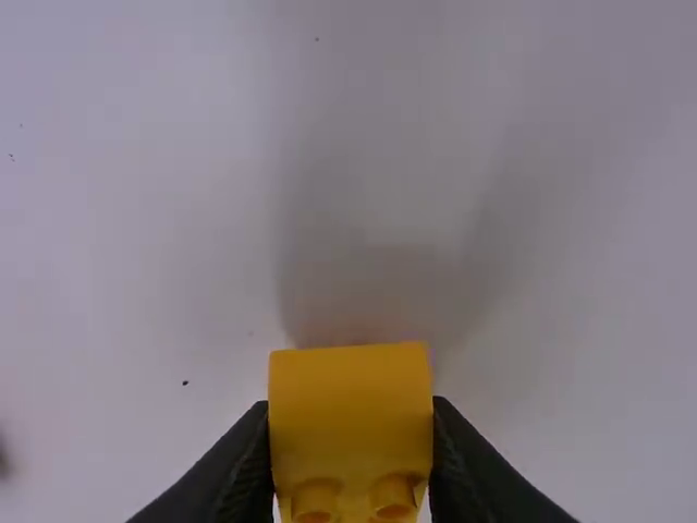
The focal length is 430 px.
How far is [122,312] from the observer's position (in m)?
0.102

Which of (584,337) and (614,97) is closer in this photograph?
(614,97)

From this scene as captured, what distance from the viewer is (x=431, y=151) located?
0.080 m

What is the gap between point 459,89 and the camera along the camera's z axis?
75mm

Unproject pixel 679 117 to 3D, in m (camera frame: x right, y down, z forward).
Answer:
(0.059, -0.027, 0.075)

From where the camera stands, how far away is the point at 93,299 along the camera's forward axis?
0.101 m

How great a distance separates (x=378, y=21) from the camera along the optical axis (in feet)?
0.231

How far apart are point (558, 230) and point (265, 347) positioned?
7.1 centimetres

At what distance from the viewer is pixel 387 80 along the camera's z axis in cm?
7.5

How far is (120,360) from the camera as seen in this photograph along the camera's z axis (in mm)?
110

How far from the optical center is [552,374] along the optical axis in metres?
0.105

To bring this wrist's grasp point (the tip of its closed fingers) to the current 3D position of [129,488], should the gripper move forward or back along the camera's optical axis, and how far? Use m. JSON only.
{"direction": "forward", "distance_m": 0.041}

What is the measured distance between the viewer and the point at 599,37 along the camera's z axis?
0.230 feet

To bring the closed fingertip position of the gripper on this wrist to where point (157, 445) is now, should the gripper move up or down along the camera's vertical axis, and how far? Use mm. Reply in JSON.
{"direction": "down", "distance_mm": 18}

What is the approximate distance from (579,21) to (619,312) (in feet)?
0.202

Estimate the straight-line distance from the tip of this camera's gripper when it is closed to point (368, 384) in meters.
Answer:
0.019

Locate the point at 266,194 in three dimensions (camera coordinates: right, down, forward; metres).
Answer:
(-0.017, -0.015, 0.086)

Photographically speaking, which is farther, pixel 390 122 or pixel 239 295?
pixel 239 295

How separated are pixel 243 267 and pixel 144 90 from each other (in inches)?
1.54

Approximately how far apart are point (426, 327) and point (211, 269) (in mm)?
51

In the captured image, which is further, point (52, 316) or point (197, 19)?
point (52, 316)

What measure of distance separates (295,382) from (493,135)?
5.9 centimetres

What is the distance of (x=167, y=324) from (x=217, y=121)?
0.051 m

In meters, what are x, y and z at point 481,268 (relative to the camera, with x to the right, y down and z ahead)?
(0.028, 0.000, 0.092)

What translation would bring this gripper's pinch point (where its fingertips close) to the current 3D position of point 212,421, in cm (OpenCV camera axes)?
(-3.9, 0.8, 2.4)
